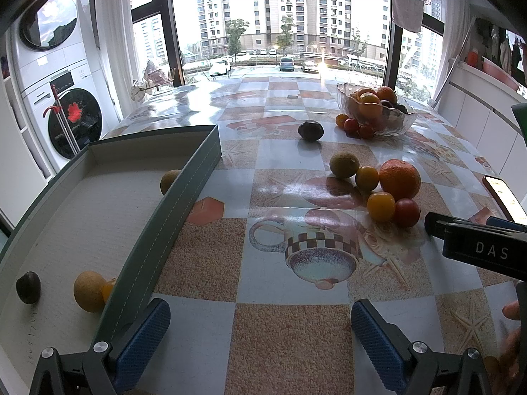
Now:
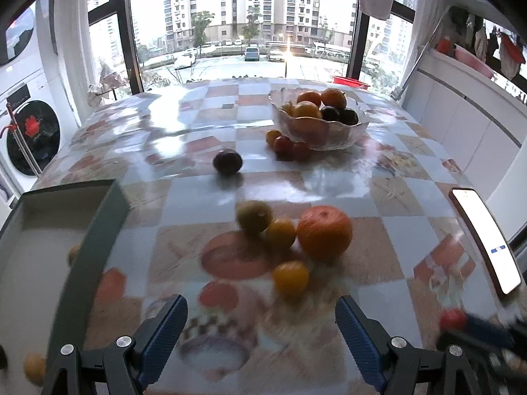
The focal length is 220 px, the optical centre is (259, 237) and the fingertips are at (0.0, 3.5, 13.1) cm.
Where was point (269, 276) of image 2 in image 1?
[361, 208]
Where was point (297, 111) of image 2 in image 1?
[362, 99]
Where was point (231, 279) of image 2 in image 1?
[331, 208]
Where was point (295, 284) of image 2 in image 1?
[388, 207]
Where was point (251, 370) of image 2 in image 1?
[358, 280]
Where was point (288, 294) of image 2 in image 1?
[379, 220]
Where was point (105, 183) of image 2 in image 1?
[202, 129]
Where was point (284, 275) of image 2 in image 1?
[380, 198]
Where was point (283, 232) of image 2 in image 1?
[370, 175]
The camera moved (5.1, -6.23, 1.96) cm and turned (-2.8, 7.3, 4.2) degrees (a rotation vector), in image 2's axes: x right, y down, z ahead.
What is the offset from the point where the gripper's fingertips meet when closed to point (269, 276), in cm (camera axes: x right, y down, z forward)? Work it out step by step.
Match in image 1: (361, 208)
Lens distortion: small
With the camera's turn undone = (361, 208) rotated by (2.8, -7.3, -4.2) degrees = (327, 193)
Parallax in y = 193 - 276 = -83 px
Pixels from centre = 193 - 237 = -44 px
Depth = (focal length * move down - pixels from centre * move ahead) / parallax = (220 * (-6.23) - (-44) * 1.96) / (-83) = (-1370.6 - (-86.24)) / (-83) = -1284.36 / (-83) = 15.5 cm
Right of the camera = (x - centre x) * depth / focal length = (269 - 259) * 15.5 / 220 = 0.7 cm
Down from the camera = (y - centre y) * depth / focal length = (276 - 237) * 15.5 / 220 = 2.7 cm
From the fingertips = (right, down, depth) - fingertips = (0.7, 2.7, 15.5) - (0.0, 3.5, 13.1) = (0.7, -0.8, 2.4) cm
Between the fingers? no
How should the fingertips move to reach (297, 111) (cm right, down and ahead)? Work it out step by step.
Match in image 1: (362, 99)
Lens distortion: too large to triangulate
Depth ≈ 20.2 cm
Right of the camera ≈ 4.0 cm
Down from the camera ≈ -13.4 cm
From the fingertips = (right, down, depth) - fingertips = (4.0, -13.4, 20.2) - (0.0, 3.5, 13.1) = (4.0, -16.9, 7.1) cm
Between the fingers? no
